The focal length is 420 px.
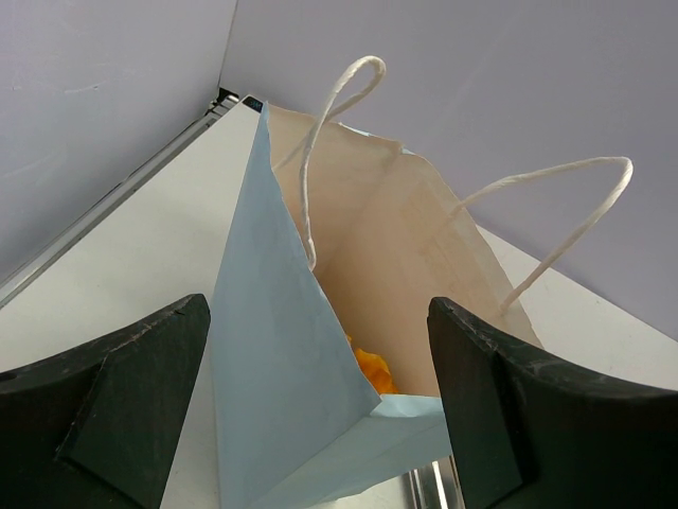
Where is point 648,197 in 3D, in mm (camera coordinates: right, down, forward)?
(526, -101, 681)

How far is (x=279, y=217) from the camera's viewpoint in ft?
0.724

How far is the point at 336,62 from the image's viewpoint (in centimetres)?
67.7

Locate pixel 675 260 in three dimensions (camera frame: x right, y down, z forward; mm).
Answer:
(621, 3, 742)

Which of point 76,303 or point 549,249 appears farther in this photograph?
point 549,249

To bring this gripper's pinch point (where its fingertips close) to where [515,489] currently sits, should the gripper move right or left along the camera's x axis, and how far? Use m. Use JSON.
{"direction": "right", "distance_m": 0.042}

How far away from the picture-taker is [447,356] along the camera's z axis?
125 mm

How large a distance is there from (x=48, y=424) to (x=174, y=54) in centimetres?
58.3

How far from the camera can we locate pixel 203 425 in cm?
38.2

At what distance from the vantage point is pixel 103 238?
17.90 inches

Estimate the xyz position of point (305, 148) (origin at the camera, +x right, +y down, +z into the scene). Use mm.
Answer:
(-18, -76, 288)

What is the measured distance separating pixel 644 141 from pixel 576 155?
9.0cm

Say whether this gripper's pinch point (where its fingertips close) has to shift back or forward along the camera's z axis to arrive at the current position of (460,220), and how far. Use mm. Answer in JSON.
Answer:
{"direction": "forward", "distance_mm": 133}

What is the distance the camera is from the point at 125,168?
1.826 feet

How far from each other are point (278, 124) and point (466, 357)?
22.4 centimetres

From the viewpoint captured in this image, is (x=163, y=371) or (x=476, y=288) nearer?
(x=163, y=371)

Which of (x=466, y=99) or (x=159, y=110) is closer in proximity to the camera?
(x=159, y=110)

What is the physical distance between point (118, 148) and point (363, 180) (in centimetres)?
35.5

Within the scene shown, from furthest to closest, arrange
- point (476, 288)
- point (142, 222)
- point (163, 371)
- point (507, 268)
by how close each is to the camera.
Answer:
point (507, 268)
point (142, 222)
point (476, 288)
point (163, 371)

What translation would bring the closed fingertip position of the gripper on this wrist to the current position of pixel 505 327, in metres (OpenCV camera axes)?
(0.109, 0.024, 0.096)

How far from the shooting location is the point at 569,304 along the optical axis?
756 millimetres

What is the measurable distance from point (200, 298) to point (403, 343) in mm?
225

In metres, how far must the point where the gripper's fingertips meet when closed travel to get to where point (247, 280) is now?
0.140

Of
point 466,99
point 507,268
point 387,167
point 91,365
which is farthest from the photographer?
point 507,268

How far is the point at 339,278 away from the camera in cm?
41.3

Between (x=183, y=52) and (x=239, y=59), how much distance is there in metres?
0.171

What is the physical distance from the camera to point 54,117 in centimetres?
38.8
